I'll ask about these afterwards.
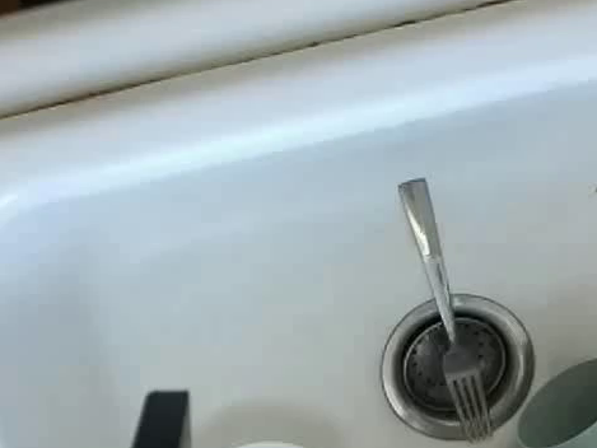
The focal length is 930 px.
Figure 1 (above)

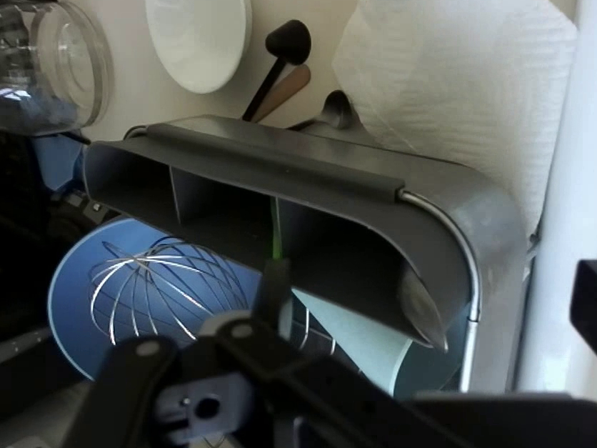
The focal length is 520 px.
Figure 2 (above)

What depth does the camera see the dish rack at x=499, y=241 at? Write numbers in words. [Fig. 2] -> Twenty-seven centimetres
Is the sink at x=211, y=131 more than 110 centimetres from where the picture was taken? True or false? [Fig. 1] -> False
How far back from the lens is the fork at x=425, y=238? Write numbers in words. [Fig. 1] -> Sixty-nine centimetres
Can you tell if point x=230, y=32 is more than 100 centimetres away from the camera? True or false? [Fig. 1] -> False
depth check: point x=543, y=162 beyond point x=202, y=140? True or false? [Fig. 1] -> True
